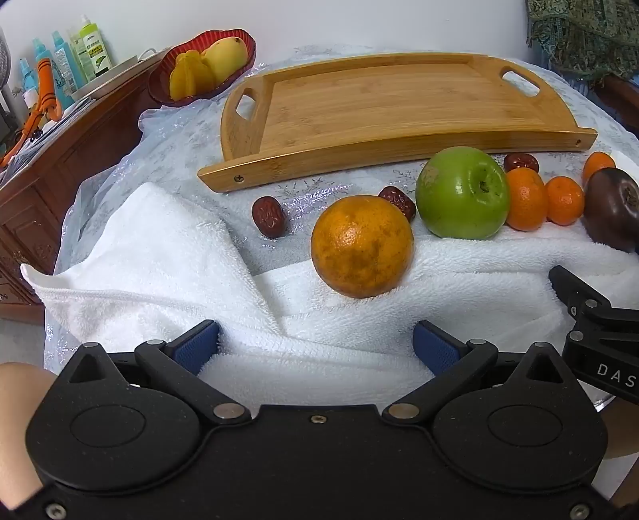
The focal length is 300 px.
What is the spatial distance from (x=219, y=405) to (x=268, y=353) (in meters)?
0.071

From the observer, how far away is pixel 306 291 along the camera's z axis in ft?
0.535

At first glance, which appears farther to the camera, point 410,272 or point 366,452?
point 410,272

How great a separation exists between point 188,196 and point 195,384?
0.707ft

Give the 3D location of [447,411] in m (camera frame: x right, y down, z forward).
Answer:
(0.029, 0.036, 0.056)

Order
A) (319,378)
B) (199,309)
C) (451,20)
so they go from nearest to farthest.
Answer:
(319,378)
(199,309)
(451,20)

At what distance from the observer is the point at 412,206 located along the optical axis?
184mm

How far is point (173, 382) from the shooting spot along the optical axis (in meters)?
0.069

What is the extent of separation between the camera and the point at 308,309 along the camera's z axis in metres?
0.155

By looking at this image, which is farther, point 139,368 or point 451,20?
point 451,20

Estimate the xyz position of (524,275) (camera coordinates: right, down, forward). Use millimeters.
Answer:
(119, 13, 141)

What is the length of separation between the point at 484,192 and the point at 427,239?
4.4cm

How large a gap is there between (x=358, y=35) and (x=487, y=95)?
465 millimetres

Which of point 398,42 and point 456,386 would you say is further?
point 398,42

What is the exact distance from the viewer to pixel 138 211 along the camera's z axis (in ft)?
0.654

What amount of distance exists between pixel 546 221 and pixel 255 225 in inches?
8.40

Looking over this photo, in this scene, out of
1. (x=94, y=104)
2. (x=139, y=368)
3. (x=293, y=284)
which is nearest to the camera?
(x=139, y=368)

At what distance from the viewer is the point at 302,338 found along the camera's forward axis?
0.458 ft

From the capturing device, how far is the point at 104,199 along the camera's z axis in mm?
317

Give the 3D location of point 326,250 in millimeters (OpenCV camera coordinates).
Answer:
(4, -1, 139)

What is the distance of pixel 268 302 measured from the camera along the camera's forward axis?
0.539ft

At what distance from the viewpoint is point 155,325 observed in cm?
14.0

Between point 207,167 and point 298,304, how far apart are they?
0.137 m
